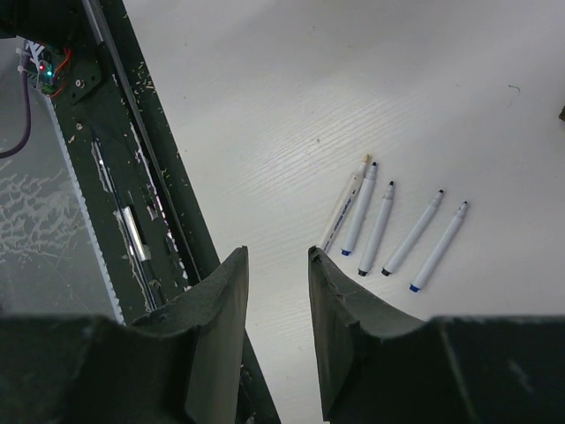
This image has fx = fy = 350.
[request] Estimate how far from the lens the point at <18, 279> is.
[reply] I'd estimate 51.1 centimeters.
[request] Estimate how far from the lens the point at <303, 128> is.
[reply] I'd estimate 33.0 centimeters.
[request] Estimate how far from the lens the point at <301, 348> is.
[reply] I'd estimate 33.7 centimeters.
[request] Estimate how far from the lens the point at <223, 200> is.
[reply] I'd estimate 36.8 centimeters.
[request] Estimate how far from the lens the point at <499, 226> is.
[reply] I'd estimate 26.7 centimeters.
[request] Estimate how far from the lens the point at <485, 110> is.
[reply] I'd estimate 26.9 centimeters.
